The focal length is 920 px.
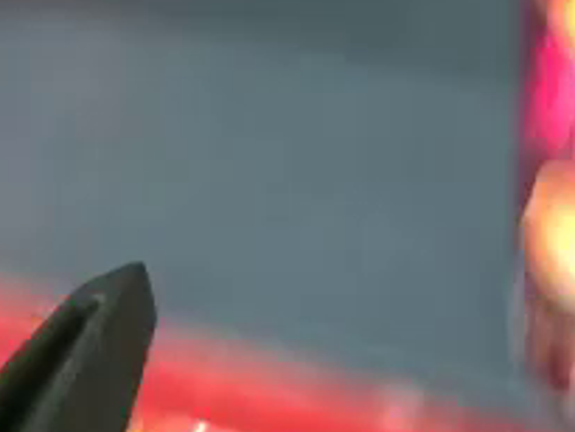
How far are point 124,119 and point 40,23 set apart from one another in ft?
0.284

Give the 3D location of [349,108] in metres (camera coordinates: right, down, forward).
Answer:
(0.027, -0.043, 0.384)

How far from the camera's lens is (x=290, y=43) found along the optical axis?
16.51 inches

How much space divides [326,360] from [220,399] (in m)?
0.040

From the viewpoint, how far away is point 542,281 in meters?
0.218

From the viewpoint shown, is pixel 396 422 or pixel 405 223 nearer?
pixel 396 422

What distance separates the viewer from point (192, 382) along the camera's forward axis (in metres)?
0.313

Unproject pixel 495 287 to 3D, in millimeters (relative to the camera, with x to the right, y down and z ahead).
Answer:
(71, 24, 308)

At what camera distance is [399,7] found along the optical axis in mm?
424

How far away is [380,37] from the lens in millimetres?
412

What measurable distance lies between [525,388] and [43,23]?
0.958ft

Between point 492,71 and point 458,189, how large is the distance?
0.069 meters

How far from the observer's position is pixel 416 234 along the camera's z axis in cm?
33.1

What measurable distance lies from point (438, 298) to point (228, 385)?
76 millimetres

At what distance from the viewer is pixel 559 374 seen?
9.41 inches

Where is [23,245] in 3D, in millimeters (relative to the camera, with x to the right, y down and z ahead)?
(-94, 12, 360)

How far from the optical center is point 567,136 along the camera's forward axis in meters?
0.173

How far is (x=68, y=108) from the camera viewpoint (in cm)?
41.4

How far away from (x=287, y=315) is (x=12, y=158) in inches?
5.76
